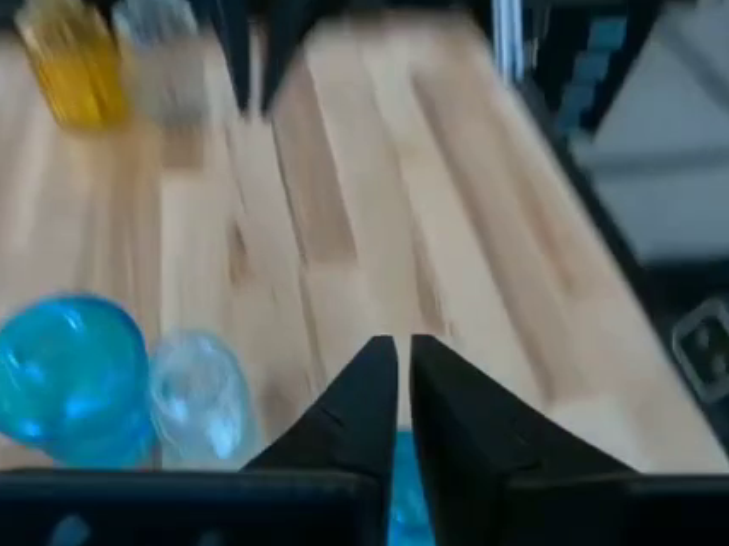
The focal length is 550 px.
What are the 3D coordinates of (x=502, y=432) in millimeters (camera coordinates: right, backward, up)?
(17, -67, -19)

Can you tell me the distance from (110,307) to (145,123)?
24.5cm

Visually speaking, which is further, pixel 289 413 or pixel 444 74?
pixel 444 74

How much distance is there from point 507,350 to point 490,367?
18 millimetres

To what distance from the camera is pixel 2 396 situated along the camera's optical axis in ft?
0.72

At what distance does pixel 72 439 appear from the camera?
23.3 cm

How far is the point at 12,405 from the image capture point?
21.9 centimetres

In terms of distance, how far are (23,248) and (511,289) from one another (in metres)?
0.33

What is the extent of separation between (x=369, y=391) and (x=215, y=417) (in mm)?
175

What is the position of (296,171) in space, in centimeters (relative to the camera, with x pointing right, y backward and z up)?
(-5.3, -42.5, 7.8)

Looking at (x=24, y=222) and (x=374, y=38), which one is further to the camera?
(x=374, y=38)

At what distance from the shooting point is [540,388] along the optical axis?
335 millimetres

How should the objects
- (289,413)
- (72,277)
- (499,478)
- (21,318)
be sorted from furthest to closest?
1. (72,277)
2. (289,413)
3. (21,318)
4. (499,478)

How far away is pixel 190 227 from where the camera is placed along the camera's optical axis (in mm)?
384

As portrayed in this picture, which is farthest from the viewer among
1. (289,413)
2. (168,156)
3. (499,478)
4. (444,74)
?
(444,74)

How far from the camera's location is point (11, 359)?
0.731 feet

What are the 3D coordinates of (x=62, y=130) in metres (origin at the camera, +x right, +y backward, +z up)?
(-0.239, -0.429, 0.112)

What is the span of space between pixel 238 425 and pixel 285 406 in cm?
7.3

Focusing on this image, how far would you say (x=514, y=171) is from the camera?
445 millimetres

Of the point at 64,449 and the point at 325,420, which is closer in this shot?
the point at 325,420

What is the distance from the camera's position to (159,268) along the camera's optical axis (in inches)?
14.24

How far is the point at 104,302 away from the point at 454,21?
47.4 cm

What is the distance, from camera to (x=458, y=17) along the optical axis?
1.888ft
